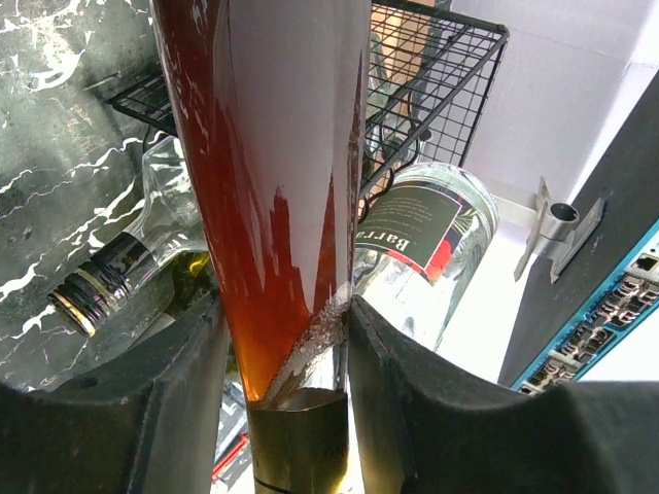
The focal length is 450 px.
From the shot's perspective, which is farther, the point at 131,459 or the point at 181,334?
the point at 181,334

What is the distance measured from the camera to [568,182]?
0.639 meters

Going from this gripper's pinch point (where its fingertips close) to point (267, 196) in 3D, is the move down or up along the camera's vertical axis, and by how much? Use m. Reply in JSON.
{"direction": "up", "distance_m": 0.030}

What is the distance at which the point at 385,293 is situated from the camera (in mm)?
266

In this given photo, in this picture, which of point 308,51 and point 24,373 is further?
point 24,373

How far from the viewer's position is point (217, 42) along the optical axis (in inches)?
3.15

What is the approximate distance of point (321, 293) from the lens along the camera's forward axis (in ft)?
0.375

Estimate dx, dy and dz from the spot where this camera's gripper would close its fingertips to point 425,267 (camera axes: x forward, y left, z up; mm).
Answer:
(128, -73, 7)

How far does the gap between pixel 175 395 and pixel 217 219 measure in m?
0.041

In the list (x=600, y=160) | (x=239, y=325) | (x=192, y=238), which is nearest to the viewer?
(x=239, y=325)

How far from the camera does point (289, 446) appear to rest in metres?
0.126

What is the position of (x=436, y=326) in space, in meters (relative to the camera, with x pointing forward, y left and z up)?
(0.288, -0.067, -0.051)

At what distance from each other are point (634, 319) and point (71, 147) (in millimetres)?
428

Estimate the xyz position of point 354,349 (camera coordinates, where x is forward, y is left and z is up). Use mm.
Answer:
(127, -7, -29)

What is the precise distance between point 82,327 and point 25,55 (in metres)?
0.124

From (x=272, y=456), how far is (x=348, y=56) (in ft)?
0.356

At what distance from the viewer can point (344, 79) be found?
0.090 metres

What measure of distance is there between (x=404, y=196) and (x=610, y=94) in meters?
0.412

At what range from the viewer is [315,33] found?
0.267 feet

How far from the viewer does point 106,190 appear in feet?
0.833

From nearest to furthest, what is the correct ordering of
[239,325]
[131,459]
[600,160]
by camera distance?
[131,459], [239,325], [600,160]

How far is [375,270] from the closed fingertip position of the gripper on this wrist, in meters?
0.129

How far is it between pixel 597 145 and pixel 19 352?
0.665m

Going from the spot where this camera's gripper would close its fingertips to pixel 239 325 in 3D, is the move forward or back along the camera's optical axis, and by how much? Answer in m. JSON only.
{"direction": "back", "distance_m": 0.030}

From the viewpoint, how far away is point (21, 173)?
20.4 cm

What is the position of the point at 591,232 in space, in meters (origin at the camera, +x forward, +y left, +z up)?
(0.468, -0.262, 0.015)

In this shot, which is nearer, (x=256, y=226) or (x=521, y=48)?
(x=256, y=226)
